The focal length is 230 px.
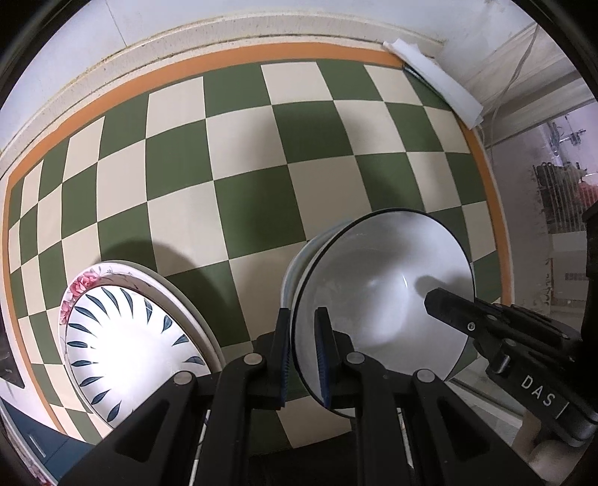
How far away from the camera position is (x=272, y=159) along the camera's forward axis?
216 millimetres

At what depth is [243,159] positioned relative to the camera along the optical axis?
0.693 feet

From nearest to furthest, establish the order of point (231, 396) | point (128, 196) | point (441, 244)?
point (231, 396) → point (441, 244) → point (128, 196)

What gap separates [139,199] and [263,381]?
0.728 feet

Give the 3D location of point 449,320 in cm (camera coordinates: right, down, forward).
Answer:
(9.1, 4.1, 11.7)

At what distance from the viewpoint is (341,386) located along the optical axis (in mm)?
69

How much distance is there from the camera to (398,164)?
24.1 cm

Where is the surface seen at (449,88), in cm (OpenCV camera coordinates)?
(24.4, -27.4, 24.7)

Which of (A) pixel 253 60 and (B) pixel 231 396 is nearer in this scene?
(B) pixel 231 396

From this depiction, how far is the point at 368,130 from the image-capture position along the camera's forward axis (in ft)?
0.777

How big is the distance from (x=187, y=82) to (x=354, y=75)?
22.2 centimetres

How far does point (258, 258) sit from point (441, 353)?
173 millimetres

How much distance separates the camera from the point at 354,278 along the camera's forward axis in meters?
0.174

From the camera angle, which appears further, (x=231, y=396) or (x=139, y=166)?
(x=139, y=166)

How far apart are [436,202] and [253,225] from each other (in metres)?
0.220

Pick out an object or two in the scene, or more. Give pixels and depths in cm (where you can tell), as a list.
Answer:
- white cable (518, 68)
- folded white cloth (437, 86): 25.0 cm

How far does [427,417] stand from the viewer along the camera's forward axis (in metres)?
0.046

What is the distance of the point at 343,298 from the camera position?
172 mm
